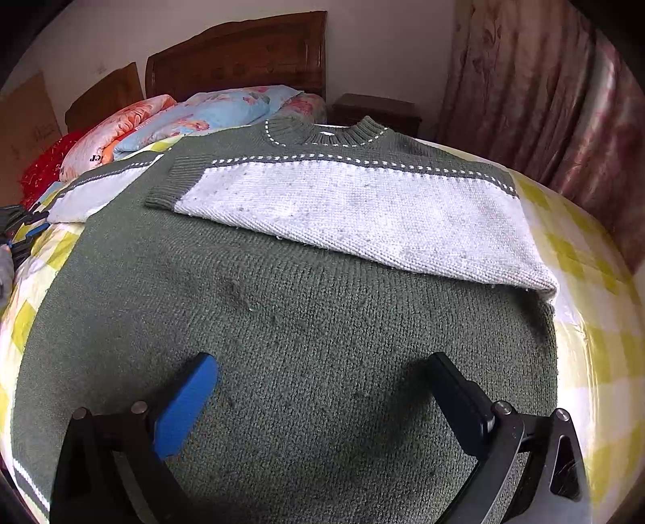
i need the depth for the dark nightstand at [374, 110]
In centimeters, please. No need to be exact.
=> 100
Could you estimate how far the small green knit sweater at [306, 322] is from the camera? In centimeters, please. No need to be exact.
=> 12
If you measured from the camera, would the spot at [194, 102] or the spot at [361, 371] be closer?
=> spot at [361, 371]
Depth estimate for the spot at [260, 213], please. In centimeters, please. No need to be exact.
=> 15
